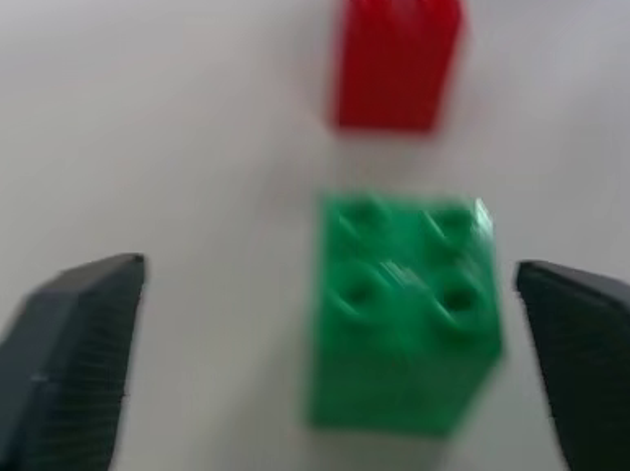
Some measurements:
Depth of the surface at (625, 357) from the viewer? 74 mm
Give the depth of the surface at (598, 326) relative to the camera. 80 mm
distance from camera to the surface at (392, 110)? 177 mm
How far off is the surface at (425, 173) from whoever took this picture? 176 mm
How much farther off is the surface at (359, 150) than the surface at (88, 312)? 106 mm
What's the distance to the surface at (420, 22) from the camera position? 157 mm
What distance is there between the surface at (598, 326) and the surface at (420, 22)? 100 mm
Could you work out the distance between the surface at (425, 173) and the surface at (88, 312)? 119 mm
